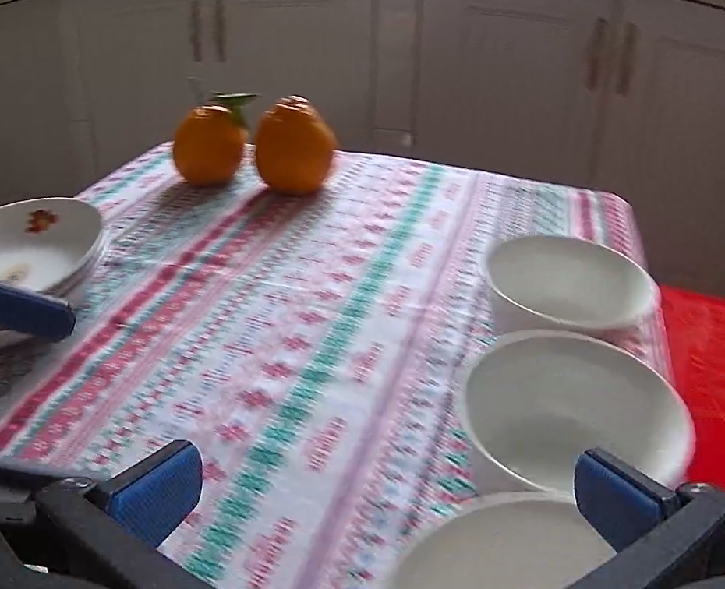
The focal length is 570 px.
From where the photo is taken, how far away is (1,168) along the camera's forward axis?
1.495 meters

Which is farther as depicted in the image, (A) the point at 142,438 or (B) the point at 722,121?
(B) the point at 722,121

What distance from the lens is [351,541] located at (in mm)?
240

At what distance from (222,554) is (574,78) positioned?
1.056 metres

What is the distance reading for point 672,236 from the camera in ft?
3.650

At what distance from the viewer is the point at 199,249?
46.0 cm

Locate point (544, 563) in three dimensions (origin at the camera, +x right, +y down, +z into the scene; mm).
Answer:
(66, 99, 189)

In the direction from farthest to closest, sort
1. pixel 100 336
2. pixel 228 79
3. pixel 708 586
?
pixel 228 79 > pixel 100 336 > pixel 708 586

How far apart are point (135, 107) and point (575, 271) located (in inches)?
48.50

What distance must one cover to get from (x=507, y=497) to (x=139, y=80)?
4.383 ft

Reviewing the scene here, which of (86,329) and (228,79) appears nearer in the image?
(86,329)

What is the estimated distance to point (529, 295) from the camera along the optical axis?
37.6cm

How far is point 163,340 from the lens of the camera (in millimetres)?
361

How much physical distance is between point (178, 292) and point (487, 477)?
0.272 meters

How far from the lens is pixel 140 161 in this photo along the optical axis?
648 millimetres

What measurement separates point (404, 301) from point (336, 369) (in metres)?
0.086

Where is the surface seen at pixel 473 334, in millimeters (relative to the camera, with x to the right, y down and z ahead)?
(72, 26, 372)

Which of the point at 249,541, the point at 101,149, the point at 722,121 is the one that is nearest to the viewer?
the point at 249,541

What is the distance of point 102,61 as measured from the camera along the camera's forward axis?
1241mm

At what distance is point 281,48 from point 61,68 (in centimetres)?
62.1

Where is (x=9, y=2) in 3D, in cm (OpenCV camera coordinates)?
(-94.5, -78.1, 119.3)

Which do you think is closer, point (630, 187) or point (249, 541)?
point (249, 541)

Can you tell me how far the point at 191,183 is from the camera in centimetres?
58.3
